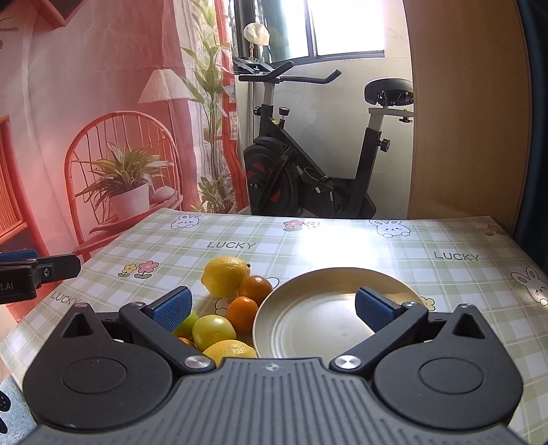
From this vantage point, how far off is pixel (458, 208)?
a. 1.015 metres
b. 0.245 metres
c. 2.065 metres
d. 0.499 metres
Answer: d.
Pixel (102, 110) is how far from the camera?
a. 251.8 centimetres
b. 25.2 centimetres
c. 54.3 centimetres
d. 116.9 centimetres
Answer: c.
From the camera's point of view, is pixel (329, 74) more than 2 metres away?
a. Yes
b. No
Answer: b.
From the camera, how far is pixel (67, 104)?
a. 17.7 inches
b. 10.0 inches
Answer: a.
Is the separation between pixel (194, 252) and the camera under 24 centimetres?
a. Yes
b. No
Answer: b.
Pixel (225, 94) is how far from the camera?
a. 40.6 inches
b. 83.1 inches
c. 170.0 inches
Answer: a.
